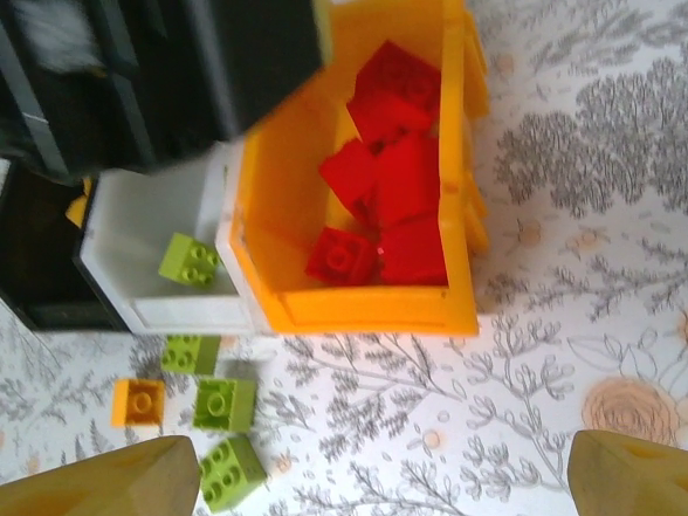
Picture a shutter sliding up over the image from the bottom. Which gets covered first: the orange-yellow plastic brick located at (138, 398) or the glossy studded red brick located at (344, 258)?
the orange-yellow plastic brick
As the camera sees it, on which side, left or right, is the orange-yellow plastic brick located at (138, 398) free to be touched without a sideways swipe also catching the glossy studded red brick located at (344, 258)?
left
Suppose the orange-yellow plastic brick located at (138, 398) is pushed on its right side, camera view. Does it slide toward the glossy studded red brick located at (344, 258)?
no
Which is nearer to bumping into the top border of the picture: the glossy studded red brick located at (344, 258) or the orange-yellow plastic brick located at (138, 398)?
the glossy studded red brick
